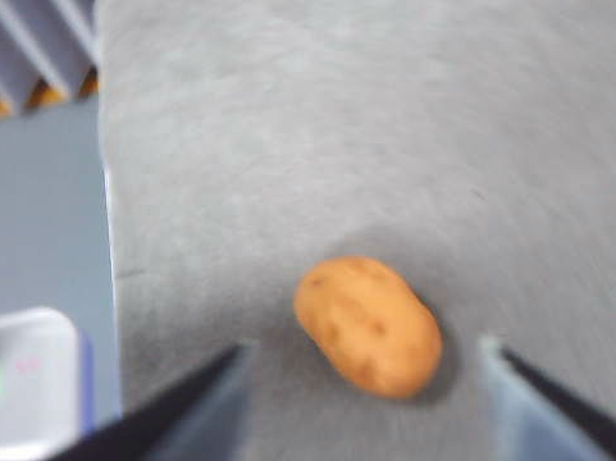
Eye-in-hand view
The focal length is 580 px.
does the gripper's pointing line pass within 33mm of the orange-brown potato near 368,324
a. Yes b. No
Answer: b. No
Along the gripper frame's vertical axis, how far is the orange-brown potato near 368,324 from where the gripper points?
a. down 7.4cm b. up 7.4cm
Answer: a. down 7.4cm
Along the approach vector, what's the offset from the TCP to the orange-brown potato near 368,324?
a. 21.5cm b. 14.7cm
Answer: b. 14.7cm
